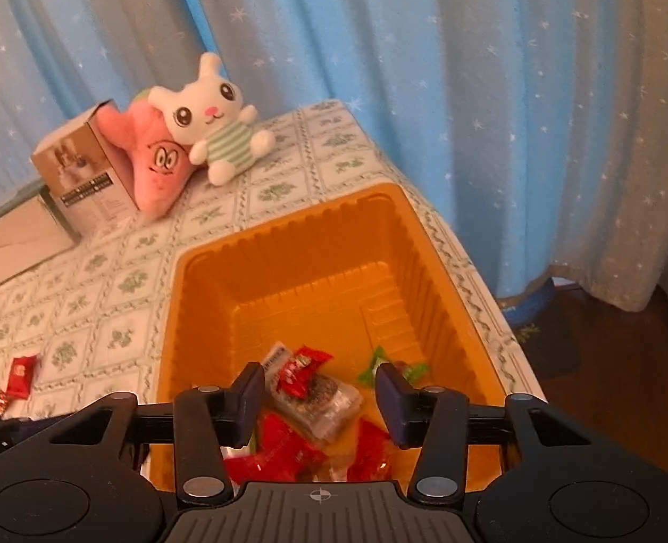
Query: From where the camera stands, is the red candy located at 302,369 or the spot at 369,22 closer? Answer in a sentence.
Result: It's the red candy located at 302,369.
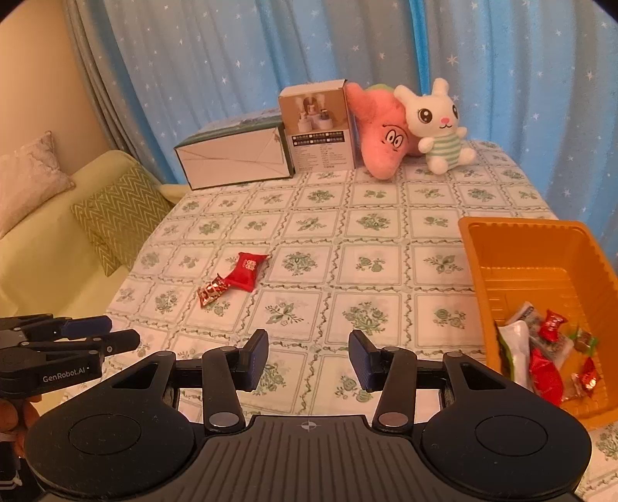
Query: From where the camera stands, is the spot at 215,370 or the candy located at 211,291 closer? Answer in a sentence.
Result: It's the spot at 215,370.
